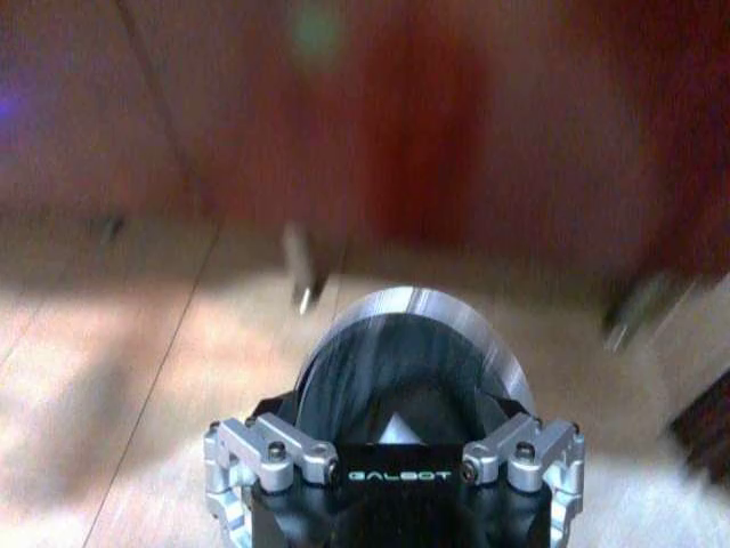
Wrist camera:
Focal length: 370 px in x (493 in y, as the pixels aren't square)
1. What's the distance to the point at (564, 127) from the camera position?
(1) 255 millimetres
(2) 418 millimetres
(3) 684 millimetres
2
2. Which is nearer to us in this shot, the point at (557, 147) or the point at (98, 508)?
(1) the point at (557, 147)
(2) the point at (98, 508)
1
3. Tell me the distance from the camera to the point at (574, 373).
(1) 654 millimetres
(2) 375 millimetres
1
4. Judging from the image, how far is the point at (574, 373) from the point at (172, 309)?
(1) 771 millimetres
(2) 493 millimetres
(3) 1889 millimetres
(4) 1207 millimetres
1
